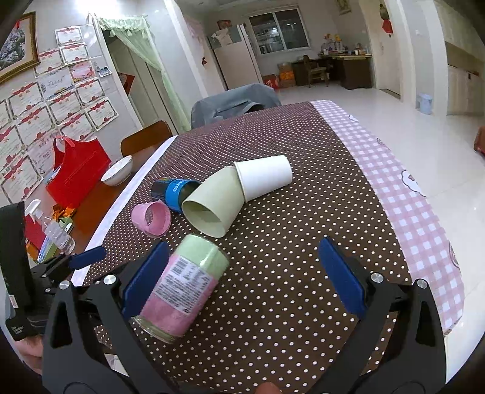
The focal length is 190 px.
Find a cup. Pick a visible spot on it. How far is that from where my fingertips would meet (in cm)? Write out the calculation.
Where the fingertips would meet: pixel (245, 240), depth: about 12.9 cm
Cup: pixel (263, 175), depth: about 29.7 cm
Forward = object depth - fingertip depth = 29.7 - 12.9 = 16.8 cm
Right of the fingertips: about 3.1 cm
Down from the fingertips: about -5.6 cm
Total distance = sqrt(forward^2 + right^2 + down^2) = sqrt(16.8^2 + 3.1^2 + (-5.6)^2) = 18.0 cm
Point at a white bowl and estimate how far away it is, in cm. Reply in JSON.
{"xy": [117, 174], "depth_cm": 58.9}
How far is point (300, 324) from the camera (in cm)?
15.5
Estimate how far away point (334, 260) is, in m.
0.089
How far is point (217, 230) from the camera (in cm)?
29.6
